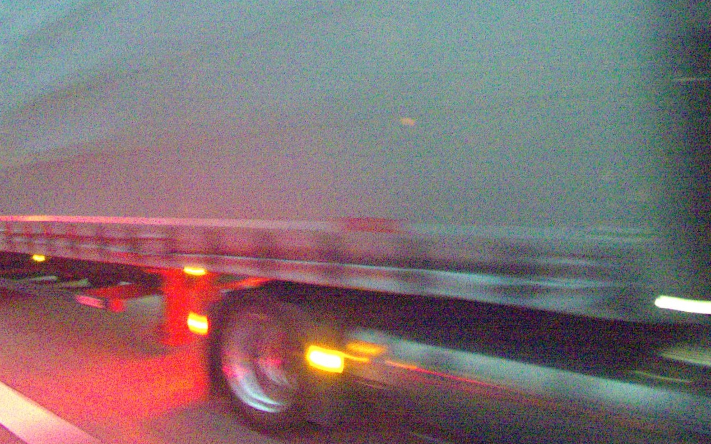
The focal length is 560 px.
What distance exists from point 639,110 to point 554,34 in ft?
1.46

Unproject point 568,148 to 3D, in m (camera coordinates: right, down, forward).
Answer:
(0.85, -0.29, 2.22)

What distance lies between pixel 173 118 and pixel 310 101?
1327mm

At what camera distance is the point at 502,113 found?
239 centimetres

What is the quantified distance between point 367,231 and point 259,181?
90 centimetres

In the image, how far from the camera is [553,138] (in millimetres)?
2235

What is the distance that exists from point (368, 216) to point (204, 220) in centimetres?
127

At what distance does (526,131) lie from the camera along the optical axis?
91.1 inches

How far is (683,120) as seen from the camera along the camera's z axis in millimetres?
1941

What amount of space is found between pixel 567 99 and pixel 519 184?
1.25ft

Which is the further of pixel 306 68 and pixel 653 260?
pixel 306 68

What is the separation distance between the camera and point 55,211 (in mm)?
5323

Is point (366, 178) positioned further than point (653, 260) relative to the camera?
Yes

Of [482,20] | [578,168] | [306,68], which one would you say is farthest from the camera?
[306,68]

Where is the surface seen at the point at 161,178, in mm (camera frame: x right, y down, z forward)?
(-1410, -311, 4040)

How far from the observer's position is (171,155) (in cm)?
398

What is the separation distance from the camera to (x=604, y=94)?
2.11 metres

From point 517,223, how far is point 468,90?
63 cm

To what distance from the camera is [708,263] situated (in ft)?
6.30

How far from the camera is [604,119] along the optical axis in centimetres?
211

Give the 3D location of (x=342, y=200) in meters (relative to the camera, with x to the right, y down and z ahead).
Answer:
(-0.07, -0.11, 2.93)

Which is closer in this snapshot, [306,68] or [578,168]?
[578,168]

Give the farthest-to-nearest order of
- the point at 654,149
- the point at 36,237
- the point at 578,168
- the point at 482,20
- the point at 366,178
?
the point at 36,237 > the point at 366,178 > the point at 482,20 > the point at 578,168 > the point at 654,149
